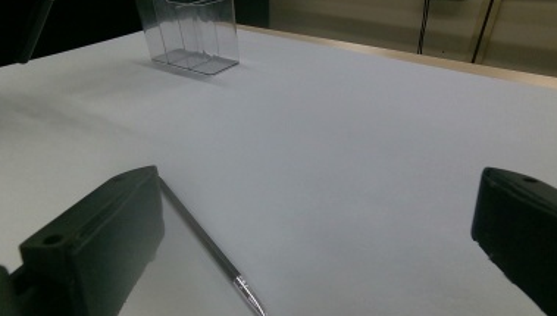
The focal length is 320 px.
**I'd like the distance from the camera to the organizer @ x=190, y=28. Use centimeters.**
The depth is 38.5 cm.

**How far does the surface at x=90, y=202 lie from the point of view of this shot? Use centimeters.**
I'd say 6.8 cm.

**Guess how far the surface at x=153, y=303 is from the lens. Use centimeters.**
I'd estimate 16.5 cm.

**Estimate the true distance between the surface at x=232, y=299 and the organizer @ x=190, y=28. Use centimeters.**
32.8 cm or so.

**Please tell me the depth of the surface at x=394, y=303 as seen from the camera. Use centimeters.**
That's 15.7 cm.

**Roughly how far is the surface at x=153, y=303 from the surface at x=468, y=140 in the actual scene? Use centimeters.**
Straight line: 26.5 cm.

